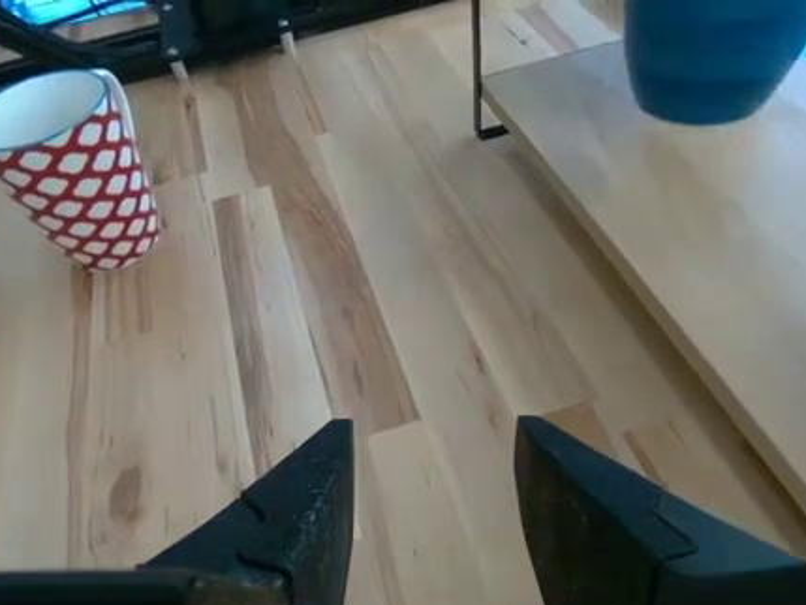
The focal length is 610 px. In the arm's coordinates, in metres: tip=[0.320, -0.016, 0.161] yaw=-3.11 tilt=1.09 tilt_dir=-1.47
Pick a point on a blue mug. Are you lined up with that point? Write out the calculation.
Blue mug: pixel (713, 47)
Where the gripper would land, going straight down: below the picture
Error right in the picture ~ 0.124 m
Error up in the picture ~ 0.198 m
Picture right, in the arm's axes = (cos(yaw), sin(yaw)) = (cos(-3.11), sin(-3.11)) = (-1.000, -0.032)
Picture up, in the arm's axes = (-sin(yaw), cos(yaw)) = (0.032, -1.000)
Move = error right * picture right + error up * picture up = 0.124 * (-1.000, -0.032) + 0.198 * (0.032, -1.000) = (-0.118, -0.202) m
Target = tip + move = (0.320, -0.016) + (-0.118, -0.202) = (0.202, -0.218) m
Distance to move = sqrt((-0.118)**2 + (-0.202)**2) = 0.234 m
Lined up (within 0.02 m)? 0.234 >= 0.02, so no
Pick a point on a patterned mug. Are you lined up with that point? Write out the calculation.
Patterned mug: pixel (102, 218)
Where the gripper would land, going straight down: below the picture
Error right in the picture ~ -0.201 m
Error up in the picture ~ 0.247 m
Picture right, in the arm's axes = (cos(yaw), sin(yaw)) = (cos(-3.11), sin(-3.11)) = (-1.000, -0.032)
Picture up, in the arm's axes = (-sin(yaw), cos(yaw)) = (0.032, -1.000)
Move = error right * picture right + error up * picture up = -0.201 * (-1.000, -0.032) + 0.247 * (0.032, -1.000) = (0.209, -0.241) m
Target = tip + move = (0.320, -0.016) + (0.209, -0.241) = (0.529, -0.257) m
Distance to move = sqrt(0.209**2 + (-0.241)**2) = 0.319 m
Lined up (within 0.02 m)? 0.319 >= 0.02, so no
